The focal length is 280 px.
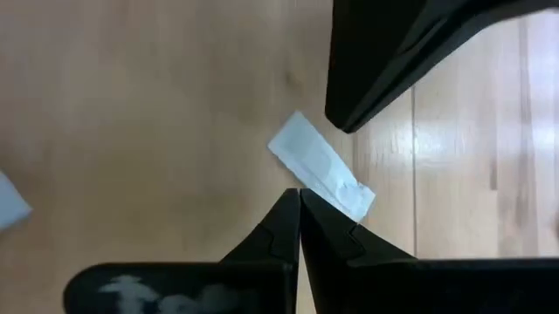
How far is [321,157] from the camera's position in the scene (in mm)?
127

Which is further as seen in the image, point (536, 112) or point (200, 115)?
point (536, 112)

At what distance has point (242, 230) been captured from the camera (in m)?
0.111

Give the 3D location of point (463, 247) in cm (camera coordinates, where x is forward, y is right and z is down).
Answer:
(17.7, 11.6, 5.7)

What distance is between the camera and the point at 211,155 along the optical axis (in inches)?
4.13

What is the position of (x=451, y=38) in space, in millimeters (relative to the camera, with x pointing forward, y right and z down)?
(86, 53, -36)

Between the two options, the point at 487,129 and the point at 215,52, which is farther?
the point at 487,129

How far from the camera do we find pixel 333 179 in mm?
130

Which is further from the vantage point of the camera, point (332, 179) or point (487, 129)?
point (487, 129)

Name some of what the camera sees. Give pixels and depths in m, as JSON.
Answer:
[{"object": "small pale strip packet", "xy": [319, 171], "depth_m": 0.127}]

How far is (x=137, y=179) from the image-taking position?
94 millimetres

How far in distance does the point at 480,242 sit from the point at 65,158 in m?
0.229

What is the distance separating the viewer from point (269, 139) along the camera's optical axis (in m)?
0.116

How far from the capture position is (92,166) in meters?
0.088

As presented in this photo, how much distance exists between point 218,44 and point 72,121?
54 mm

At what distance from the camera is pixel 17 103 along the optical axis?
0.261ft

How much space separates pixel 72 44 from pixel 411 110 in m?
0.151

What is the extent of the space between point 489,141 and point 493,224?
5.7 cm
